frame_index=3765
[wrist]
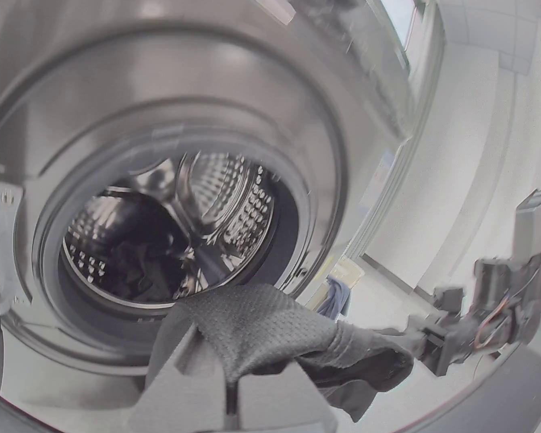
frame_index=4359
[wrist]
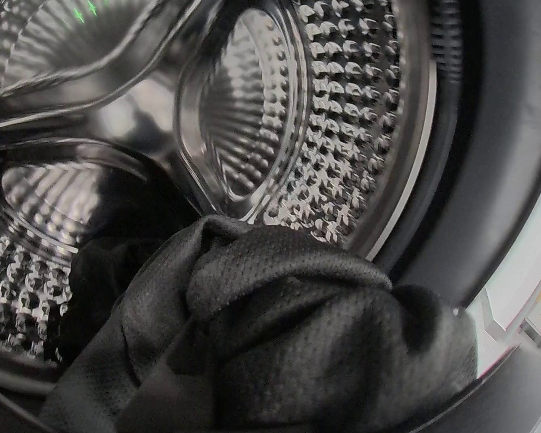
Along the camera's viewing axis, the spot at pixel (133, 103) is 165 mm out.
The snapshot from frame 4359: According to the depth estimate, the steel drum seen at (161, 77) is 166 mm from the camera.
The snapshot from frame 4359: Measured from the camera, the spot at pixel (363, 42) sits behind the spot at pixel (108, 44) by 72 mm.
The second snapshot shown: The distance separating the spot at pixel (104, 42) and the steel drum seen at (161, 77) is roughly 74 mm.
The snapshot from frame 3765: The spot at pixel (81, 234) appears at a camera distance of 355 mm.
